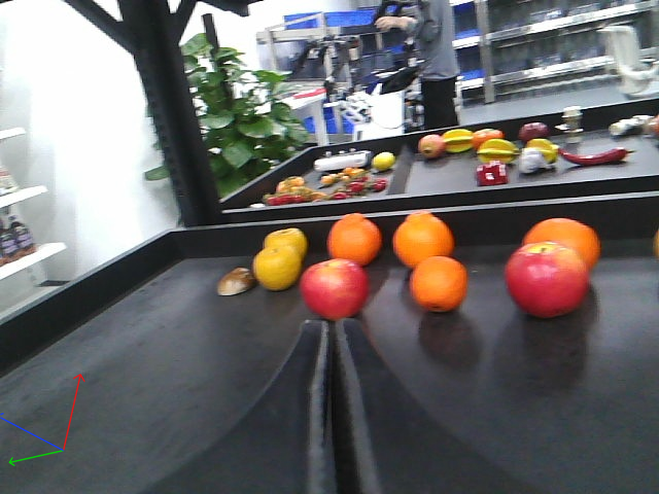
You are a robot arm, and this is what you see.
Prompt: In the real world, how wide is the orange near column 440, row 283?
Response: Approximately 0.075 m

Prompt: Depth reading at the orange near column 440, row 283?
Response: Approximately 0.678 m

